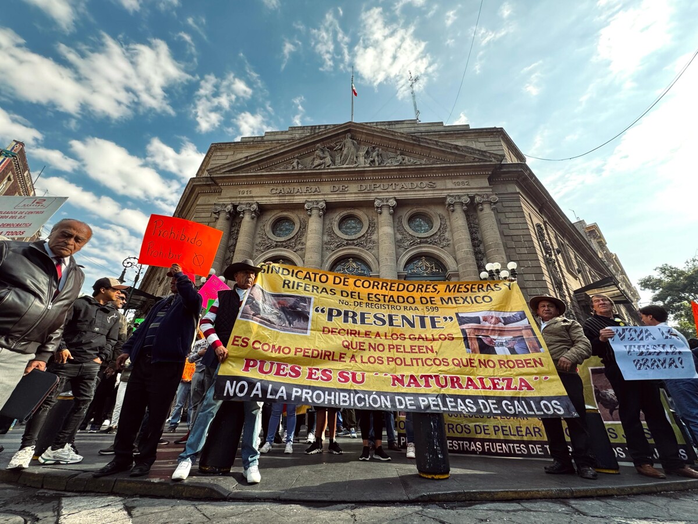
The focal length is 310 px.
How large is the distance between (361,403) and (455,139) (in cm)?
1854

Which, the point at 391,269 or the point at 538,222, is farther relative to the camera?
the point at 538,222

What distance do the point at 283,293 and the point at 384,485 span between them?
2268 millimetres

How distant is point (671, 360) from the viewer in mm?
4082

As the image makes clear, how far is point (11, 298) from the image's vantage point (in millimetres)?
2275

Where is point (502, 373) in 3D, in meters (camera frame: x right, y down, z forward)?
(1.74, 1.26, 3.50)

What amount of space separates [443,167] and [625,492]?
1502 centimetres

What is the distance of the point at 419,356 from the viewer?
142 inches

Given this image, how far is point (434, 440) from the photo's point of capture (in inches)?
123

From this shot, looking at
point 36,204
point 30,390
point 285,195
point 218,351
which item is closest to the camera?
point 30,390

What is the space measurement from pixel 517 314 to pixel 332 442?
3631 mm

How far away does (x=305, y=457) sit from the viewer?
180 inches

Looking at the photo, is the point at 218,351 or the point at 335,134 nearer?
the point at 218,351

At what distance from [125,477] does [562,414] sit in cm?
425

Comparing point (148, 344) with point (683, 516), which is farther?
point (148, 344)

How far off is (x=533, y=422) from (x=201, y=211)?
56.8 ft

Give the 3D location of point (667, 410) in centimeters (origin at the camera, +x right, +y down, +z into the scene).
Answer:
(508, 237, 493)

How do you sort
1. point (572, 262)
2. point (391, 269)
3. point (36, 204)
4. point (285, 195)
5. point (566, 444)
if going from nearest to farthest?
point (566, 444), point (36, 204), point (391, 269), point (285, 195), point (572, 262)

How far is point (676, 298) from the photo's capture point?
104 feet

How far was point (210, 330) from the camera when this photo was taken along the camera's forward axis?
3.33m

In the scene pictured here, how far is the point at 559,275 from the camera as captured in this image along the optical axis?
54.3 ft

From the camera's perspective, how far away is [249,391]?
9.76 feet

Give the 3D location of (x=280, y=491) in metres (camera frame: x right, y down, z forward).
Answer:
(-0.58, 1.94, 2.62)
